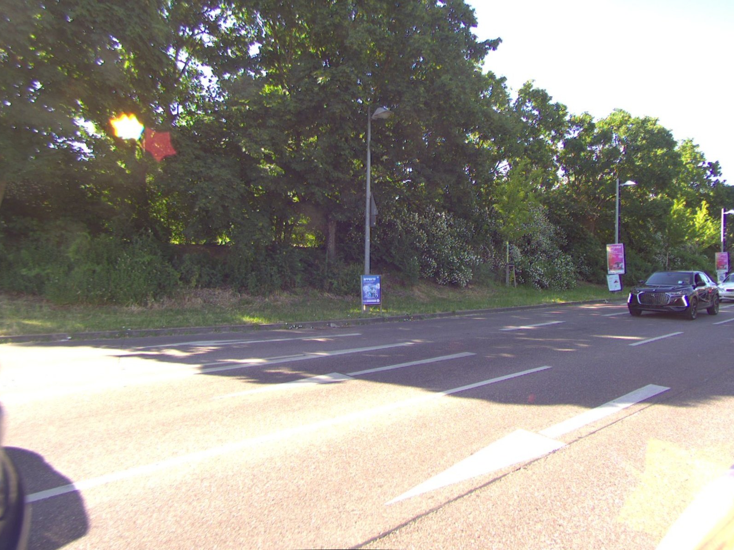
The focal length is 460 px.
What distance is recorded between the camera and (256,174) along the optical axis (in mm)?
13555

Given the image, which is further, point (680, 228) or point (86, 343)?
point (680, 228)

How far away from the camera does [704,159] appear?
4937cm

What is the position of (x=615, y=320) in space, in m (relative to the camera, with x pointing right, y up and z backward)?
(7.24, -1.26, -13.64)

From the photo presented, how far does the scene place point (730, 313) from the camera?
15728 millimetres

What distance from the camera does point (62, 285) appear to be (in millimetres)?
11683

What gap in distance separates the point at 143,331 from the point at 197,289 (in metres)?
4.04

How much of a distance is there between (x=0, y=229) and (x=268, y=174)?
27.6 ft

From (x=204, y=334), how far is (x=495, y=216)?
20.3 metres

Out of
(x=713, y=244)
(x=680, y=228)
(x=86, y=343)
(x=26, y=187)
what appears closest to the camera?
(x=86, y=343)

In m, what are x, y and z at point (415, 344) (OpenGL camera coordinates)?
(0.98, -1.34, -9.21)

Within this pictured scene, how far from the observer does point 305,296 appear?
1562 centimetres

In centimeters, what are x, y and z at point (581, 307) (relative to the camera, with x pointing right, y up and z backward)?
(830, -121, -1804)

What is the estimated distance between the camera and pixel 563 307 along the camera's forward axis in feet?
59.2

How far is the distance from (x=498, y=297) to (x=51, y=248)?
16.3 m

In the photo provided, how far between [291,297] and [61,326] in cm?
699

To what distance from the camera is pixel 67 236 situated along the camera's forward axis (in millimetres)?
14049

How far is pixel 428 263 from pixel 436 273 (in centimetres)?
69

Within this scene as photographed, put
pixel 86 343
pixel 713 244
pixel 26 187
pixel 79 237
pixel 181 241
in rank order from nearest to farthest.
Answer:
pixel 86 343, pixel 79 237, pixel 26 187, pixel 181 241, pixel 713 244

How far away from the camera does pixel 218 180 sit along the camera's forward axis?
482 inches

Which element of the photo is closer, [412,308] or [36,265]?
[36,265]

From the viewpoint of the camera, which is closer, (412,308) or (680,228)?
(412,308)

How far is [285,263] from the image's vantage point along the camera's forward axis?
1573 centimetres
